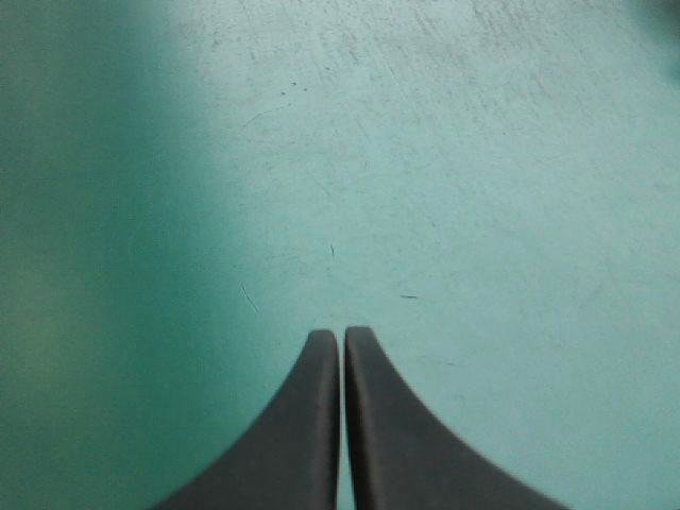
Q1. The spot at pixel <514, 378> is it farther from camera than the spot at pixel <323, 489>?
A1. yes

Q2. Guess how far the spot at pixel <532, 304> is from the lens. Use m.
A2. ~0.281 m

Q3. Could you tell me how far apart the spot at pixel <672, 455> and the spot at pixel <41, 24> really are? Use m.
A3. ~0.504 m

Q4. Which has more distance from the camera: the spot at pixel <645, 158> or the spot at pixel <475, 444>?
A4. the spot at pixel <645, 158>

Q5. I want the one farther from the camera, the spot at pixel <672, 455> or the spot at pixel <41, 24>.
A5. the spot at pixel <41, 24>

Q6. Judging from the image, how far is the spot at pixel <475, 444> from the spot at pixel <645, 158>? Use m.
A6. ~0.226 m

